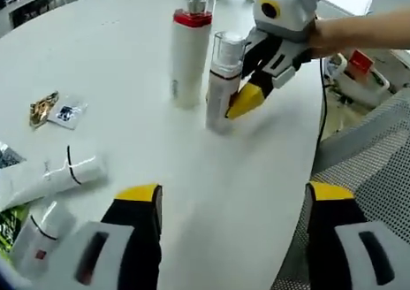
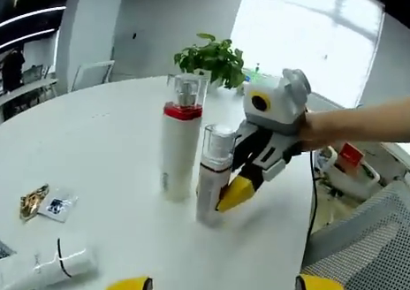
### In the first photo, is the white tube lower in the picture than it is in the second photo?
No.

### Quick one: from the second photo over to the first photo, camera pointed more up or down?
Down.

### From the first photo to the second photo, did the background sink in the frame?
Yes.

